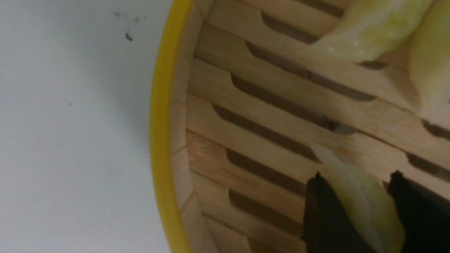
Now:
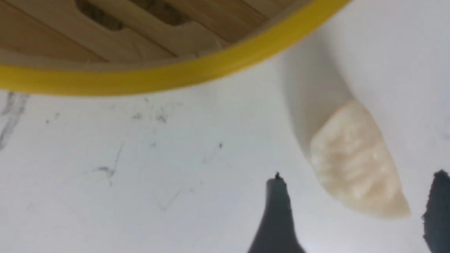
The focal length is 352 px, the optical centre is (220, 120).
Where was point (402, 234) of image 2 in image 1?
out of view
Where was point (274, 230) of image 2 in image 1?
on the gripper
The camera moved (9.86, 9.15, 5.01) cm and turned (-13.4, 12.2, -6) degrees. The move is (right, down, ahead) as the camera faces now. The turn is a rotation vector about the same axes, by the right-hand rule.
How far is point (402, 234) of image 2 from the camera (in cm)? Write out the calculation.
In image 1: out of view, so can't triangulate
Estimated depth ≈ 18.4 cm
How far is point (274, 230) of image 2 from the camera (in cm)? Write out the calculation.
In image 1: it moves with the camera, so can't triangulate
Estimated depth ≈ 8.6 cm
